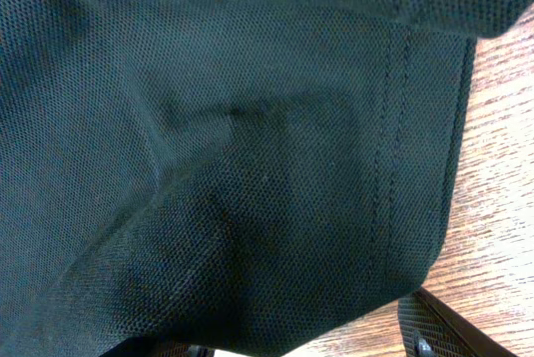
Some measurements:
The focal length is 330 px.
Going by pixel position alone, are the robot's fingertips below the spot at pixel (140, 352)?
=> No.
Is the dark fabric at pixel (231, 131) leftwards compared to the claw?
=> Yes.
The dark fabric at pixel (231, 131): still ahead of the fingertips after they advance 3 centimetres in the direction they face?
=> No.
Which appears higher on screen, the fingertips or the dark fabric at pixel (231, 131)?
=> The dark fabric at pixel (231, 131).
